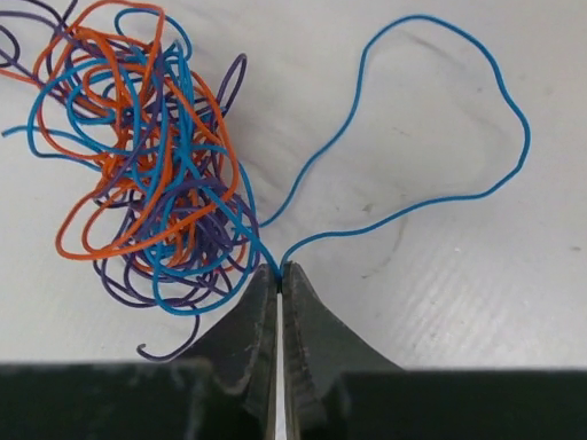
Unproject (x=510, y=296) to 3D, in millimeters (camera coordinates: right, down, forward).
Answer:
(91, 32, 212)

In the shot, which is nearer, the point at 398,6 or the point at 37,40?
the point at 398,6

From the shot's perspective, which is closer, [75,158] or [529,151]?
[529,151]

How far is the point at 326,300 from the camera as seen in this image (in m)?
0.221

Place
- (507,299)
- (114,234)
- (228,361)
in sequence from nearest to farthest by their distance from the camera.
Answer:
(228,361) → (507,299) → (114,234)

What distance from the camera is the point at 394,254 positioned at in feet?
0.717

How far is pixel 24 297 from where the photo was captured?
240 millimetres

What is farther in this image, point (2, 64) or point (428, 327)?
point (2, 64)

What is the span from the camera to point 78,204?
237mm

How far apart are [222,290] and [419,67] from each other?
0.439 feet

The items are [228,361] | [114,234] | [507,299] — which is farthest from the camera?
[114,234]

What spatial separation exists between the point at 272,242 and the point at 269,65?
0.271 ft

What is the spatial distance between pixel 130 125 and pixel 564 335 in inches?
7.70

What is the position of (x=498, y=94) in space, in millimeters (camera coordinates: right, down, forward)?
(89, -55, 217)

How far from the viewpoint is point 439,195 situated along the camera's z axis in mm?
218

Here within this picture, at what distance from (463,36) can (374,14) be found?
0.135 ft

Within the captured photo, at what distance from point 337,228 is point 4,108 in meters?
0.180

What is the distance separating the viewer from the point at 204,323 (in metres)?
0.228

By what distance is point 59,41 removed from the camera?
23.6 cm

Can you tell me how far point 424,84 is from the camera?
22.1cm

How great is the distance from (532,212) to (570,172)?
0.023 m

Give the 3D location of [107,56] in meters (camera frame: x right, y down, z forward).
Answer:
(-0.070, -0.061, 0.179)

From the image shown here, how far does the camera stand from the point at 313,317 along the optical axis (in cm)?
9.9
